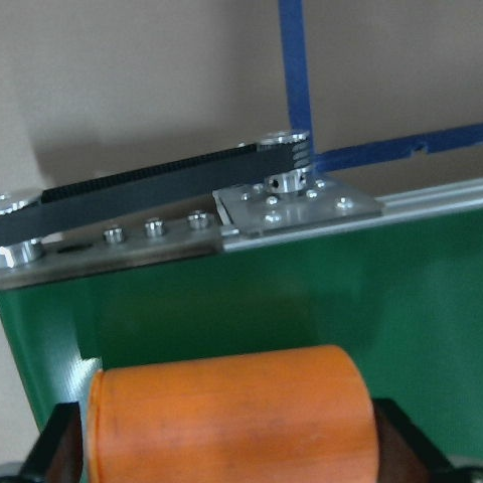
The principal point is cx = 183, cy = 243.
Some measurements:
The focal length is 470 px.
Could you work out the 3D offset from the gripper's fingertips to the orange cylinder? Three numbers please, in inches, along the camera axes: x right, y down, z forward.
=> [0.6, -0.3, -1.0]
